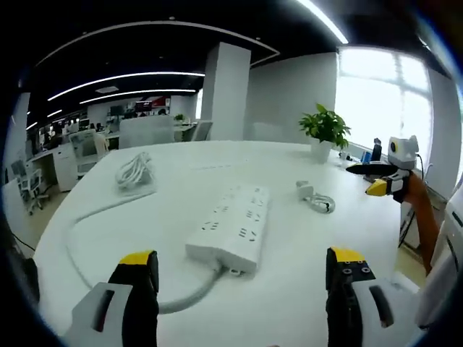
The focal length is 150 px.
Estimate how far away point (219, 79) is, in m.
2.447
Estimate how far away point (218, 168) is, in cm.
61.9
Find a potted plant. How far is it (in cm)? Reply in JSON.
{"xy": [323, 126], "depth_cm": 83.0}
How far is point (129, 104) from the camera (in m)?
3.774
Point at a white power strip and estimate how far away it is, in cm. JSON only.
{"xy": [228, 238], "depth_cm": 20.6}
